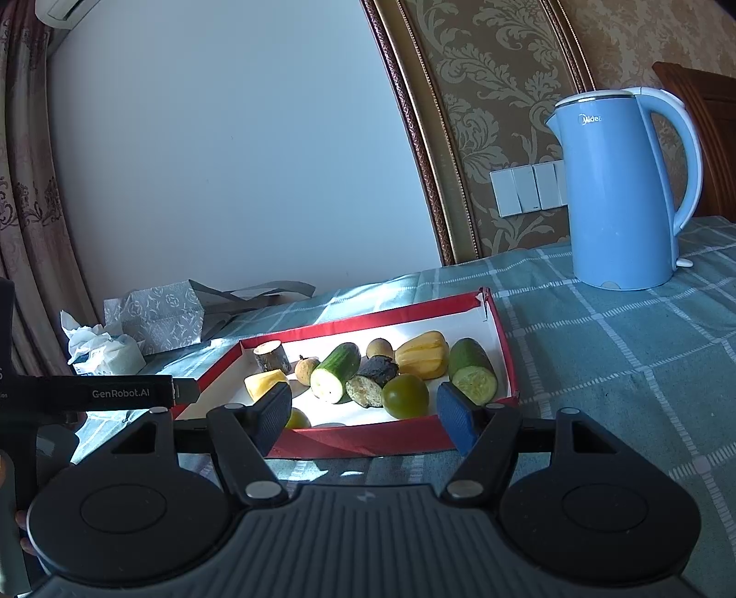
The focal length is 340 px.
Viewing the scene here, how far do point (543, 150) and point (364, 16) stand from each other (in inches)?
18.83

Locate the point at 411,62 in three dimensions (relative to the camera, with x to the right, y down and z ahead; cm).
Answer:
(8.8, -45.8, 52.8)

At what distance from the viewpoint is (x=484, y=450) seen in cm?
6.9

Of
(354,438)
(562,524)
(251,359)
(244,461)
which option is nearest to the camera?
(562,524)

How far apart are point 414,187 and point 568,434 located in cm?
67.8

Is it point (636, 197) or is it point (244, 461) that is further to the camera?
point (636, 197)

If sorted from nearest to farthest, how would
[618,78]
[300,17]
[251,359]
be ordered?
[251,359] → [618,78] → [300,17]

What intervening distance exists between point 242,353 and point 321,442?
0.253 m

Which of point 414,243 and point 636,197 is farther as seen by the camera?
point 414,243

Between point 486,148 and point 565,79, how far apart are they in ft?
0.789

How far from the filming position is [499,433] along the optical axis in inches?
3.00

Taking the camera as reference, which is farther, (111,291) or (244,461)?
(111,291)

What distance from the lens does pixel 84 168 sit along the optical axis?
0.851 m

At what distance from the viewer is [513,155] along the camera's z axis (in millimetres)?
563

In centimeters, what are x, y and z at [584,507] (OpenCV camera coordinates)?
(3.9, 3.6, 4.4)

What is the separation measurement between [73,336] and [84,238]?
74.0cm

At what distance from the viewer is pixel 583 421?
0.074 meters

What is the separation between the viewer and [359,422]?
26.2cm

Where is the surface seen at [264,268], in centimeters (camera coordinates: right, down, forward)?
(-24.7, -9.3, 83.0)

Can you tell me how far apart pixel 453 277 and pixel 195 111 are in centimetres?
77.1

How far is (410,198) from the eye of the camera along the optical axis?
69.5cm

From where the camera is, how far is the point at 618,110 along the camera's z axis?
252mm

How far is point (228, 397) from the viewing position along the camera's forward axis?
14.21 inches
